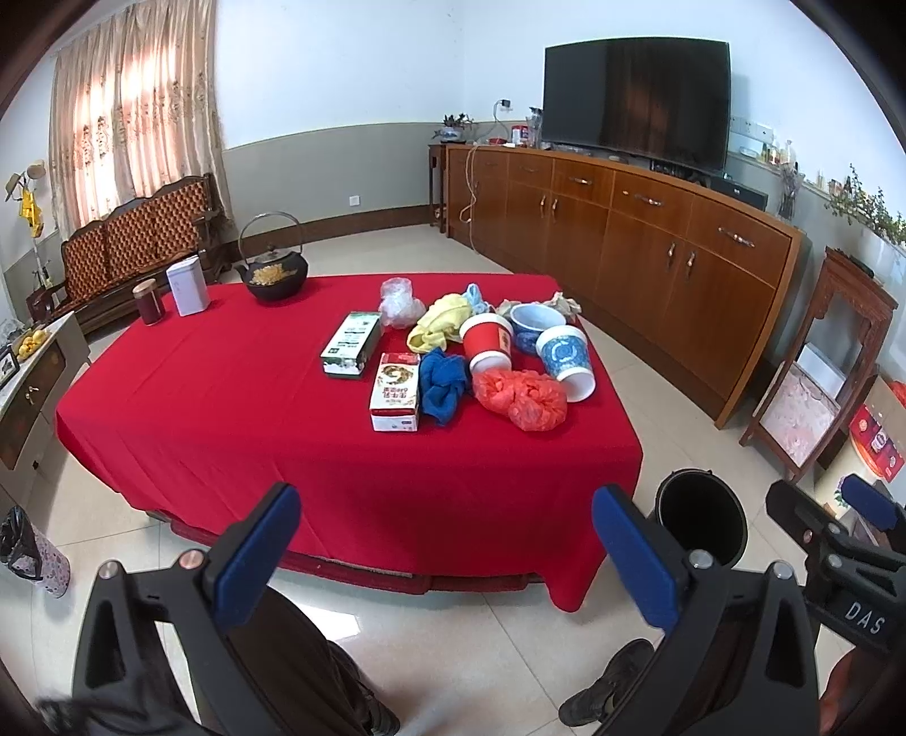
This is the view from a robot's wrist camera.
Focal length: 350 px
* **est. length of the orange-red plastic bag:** 102 mm
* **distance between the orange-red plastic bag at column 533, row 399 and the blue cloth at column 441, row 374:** 111 mm
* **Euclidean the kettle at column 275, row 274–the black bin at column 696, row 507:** 1049 mm
